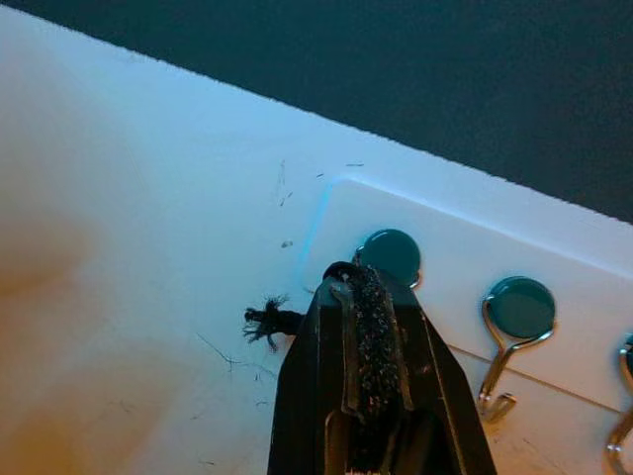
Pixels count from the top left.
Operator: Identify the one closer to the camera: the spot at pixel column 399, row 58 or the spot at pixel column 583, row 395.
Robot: the spot at pixel column 583, row 395
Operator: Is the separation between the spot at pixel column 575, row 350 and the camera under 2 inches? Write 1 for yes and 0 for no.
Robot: 0
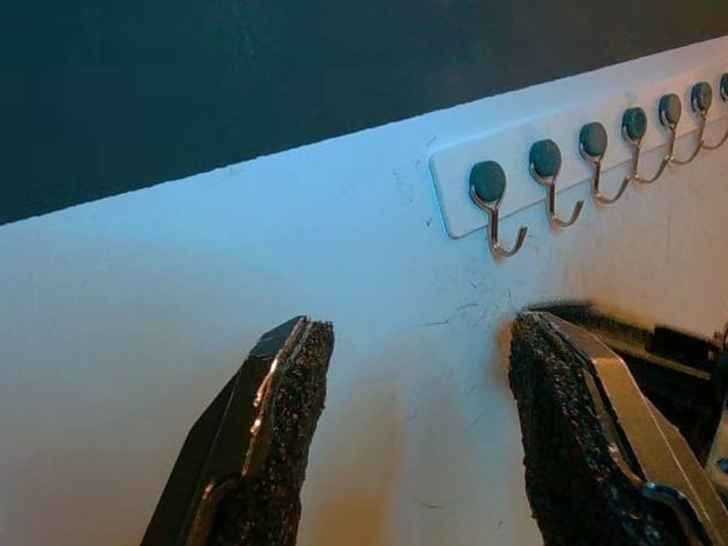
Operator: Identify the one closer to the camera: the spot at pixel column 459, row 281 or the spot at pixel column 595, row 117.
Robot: the spot at pixel column 459, row 281
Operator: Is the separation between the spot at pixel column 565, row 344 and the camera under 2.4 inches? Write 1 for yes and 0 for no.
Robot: 0
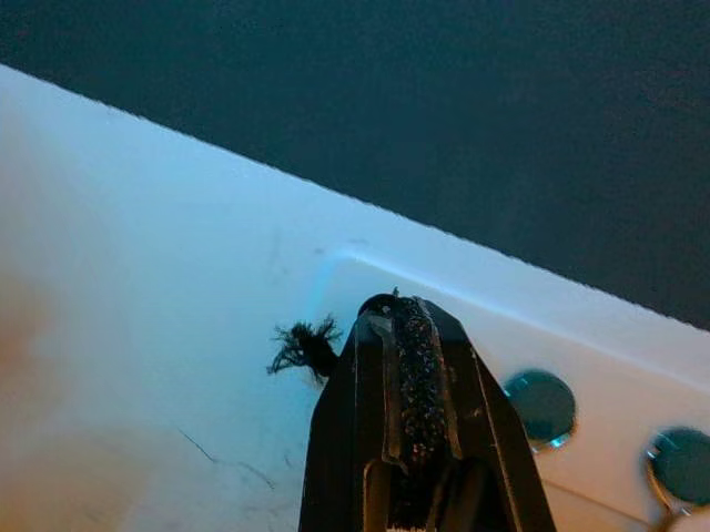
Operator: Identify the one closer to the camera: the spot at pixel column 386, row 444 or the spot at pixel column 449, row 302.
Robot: the spot at pixel column 386, row 444
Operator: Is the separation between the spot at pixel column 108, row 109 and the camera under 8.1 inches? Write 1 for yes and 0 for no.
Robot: 1
